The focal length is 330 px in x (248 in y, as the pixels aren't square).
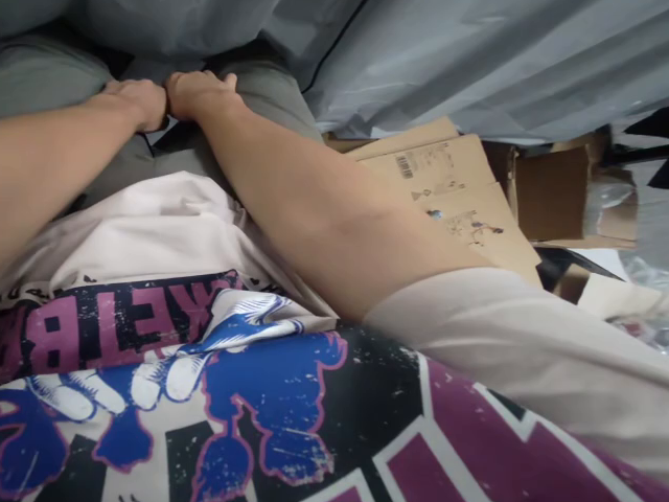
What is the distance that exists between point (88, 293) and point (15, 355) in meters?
0.049

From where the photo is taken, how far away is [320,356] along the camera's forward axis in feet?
0.449

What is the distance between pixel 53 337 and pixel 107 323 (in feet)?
0.086

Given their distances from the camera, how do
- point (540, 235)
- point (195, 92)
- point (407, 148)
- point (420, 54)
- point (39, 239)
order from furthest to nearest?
1. point (540, 235)
2. point (407, 148)
3. point (420, 54)
4. point (195, 92)
5. point (39, 239)

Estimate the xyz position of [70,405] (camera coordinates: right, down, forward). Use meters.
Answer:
(-0.104, 0.085, 0.116)

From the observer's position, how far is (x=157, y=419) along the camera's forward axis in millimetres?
120

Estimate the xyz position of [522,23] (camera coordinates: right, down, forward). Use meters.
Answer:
(0.226, -0.379, 0.478)

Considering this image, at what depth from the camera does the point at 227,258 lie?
21.8 centimetres

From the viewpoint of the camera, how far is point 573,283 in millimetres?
1263

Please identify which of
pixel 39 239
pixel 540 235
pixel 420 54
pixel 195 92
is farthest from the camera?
pixel 540 235

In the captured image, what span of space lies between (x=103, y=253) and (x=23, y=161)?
0.086 metres

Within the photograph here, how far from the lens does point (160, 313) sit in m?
0.176

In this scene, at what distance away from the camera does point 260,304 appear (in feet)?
0.511

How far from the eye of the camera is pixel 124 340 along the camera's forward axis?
0.157 metres

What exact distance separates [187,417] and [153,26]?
51.8cm

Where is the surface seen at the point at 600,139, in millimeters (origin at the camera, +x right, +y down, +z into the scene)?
(748, -450, 1247)

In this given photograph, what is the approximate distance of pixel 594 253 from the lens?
1523 millimetres

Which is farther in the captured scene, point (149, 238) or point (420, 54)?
point (420, 54)

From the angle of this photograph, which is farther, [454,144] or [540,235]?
[540,235]

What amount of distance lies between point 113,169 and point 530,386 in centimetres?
30.7

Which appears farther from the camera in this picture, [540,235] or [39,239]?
[540,235]

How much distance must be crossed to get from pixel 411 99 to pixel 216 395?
669 millimetres

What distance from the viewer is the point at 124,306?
163 millimetres
